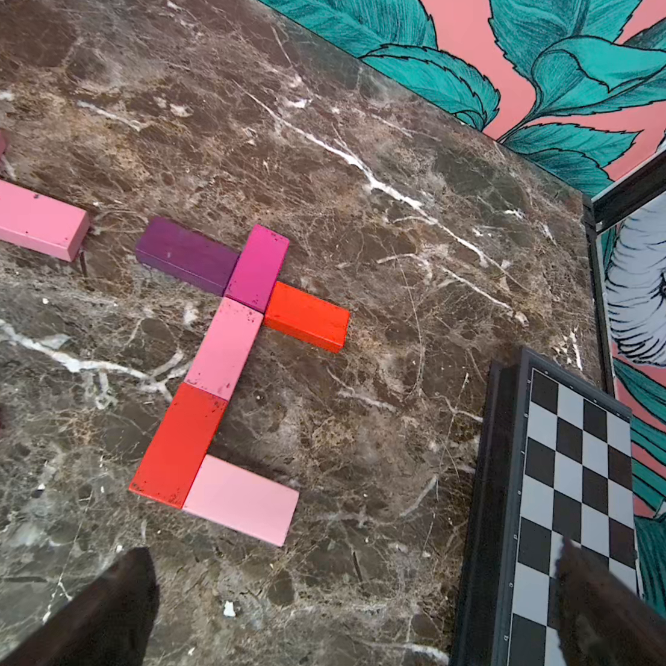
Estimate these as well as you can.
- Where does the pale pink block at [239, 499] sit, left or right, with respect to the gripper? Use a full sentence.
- To center on the pale pink block at [239, 499], the arm must translate left.
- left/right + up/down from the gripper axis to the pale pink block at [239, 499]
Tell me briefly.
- You'd move 6.7 cm left and 9.6 cm down.
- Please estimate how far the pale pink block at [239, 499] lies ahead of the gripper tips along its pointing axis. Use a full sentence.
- Moving straight along its axis, the tool tip reaches the level of the pale pink block at [239, 499] after 10.8 cm.
